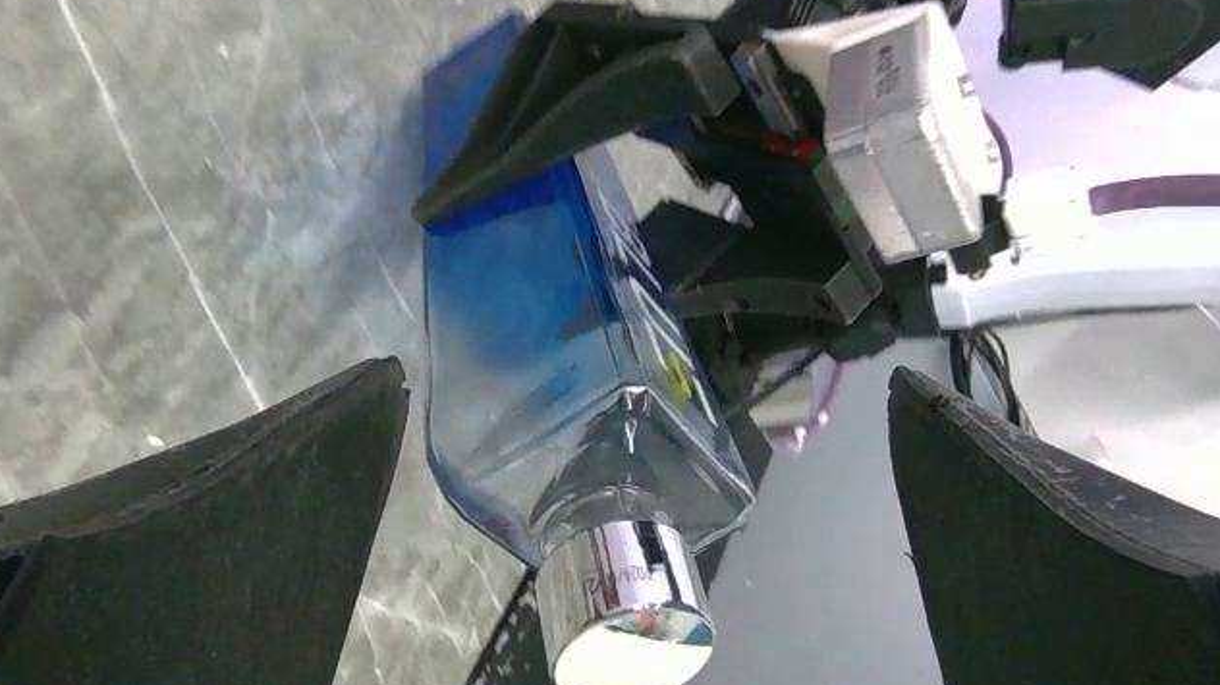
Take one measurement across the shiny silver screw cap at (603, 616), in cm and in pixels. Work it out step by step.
Physical size ~ 3.1 cm
Edges: (543, 629), (702, 597)
Size in pixels = sqrt((702 - 543)**2 + (629 - 597)**2) = 162 px
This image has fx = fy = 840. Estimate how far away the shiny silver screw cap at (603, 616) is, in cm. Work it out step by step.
Distance = focal length * physical size / size in pixels = 840 * 3.1 / 162 = 16.1 cm
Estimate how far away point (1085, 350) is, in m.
1.026
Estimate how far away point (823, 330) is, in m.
0.486
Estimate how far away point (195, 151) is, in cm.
31.4
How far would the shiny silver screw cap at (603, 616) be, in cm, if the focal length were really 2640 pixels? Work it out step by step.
Distance = focal length * physical size / size in pixels = 2640 * 3.1 / 162 = 50.5 cm
